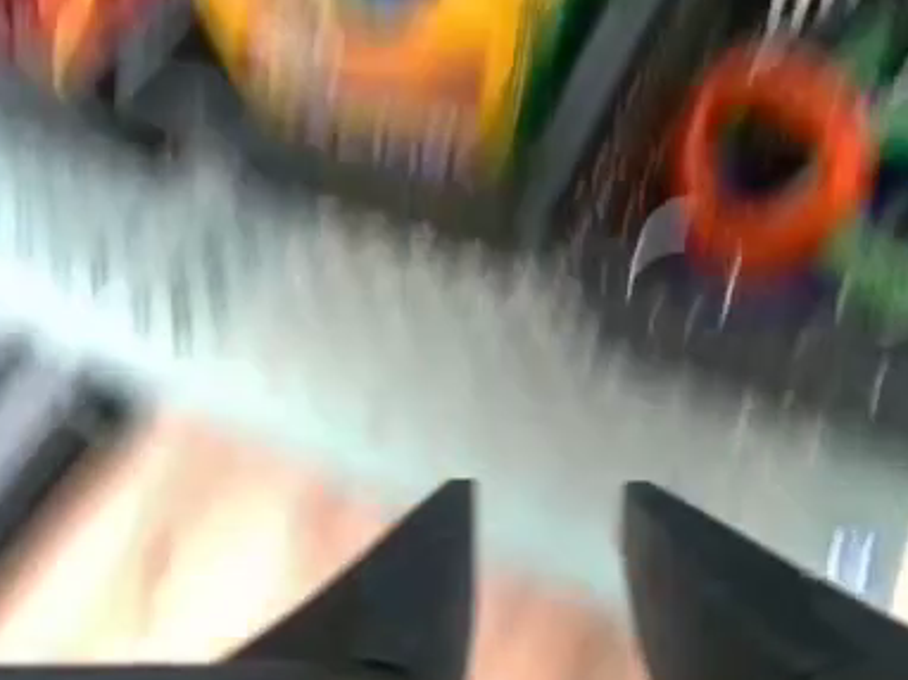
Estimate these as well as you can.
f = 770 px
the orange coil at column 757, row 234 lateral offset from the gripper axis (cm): right 5.5
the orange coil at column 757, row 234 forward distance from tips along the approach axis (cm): 8.9
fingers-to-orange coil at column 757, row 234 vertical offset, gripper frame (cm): up 2.7
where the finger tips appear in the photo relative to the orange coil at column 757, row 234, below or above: below
